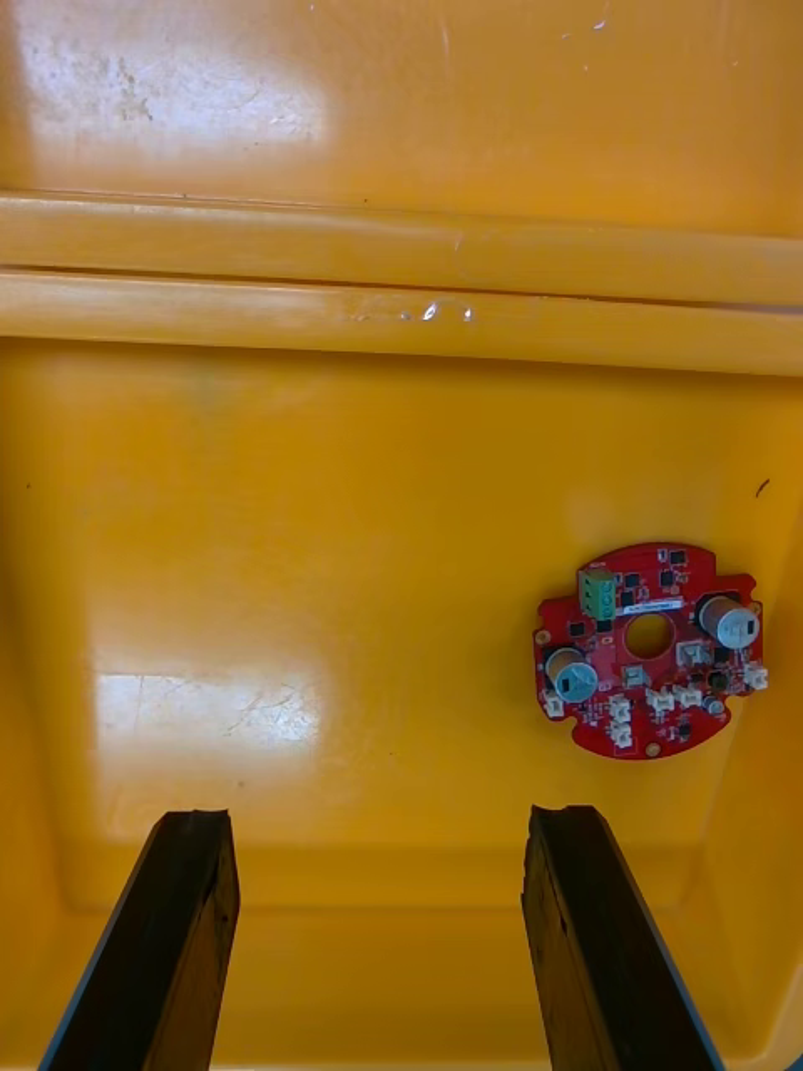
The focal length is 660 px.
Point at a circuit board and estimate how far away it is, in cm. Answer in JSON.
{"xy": [644, 648], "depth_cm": 26.3}
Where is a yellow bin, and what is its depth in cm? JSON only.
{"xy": [255, 481], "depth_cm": 23.6}
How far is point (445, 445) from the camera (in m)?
0.23
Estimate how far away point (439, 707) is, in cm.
27.5
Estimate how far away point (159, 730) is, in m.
0.27
